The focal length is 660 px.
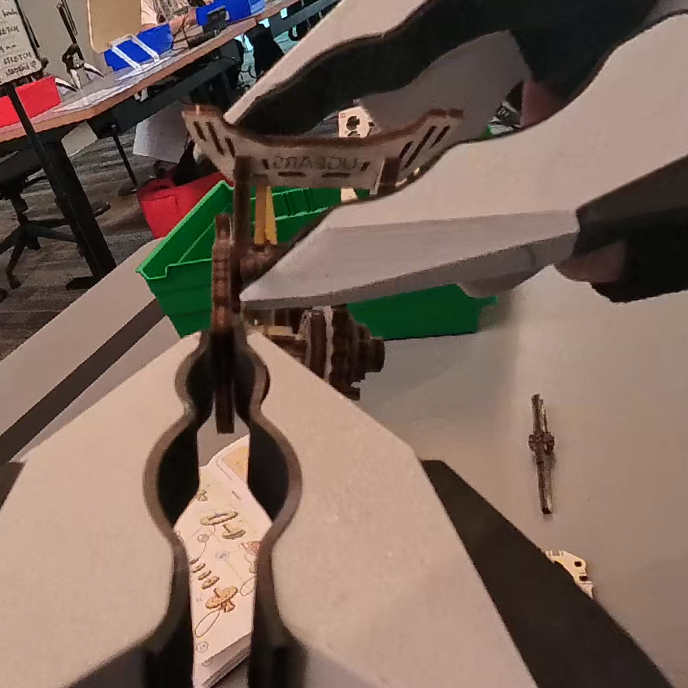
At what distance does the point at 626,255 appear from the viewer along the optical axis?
134 mm

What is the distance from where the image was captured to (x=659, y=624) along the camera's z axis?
0.310 m

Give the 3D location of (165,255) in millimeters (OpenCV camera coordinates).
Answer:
(-172, -82, 604)

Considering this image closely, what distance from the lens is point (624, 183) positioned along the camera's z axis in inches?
4.78

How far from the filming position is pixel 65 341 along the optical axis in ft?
2.392

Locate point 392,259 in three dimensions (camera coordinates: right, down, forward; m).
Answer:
(0.008, -0.015, 0.130)

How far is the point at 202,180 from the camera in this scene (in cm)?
284.6

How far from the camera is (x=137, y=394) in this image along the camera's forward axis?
10.5 cm

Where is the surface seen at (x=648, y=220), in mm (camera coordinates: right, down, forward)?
(47, -19, 120)

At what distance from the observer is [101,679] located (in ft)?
0.196

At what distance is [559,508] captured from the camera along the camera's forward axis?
0.378m

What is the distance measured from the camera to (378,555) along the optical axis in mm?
80
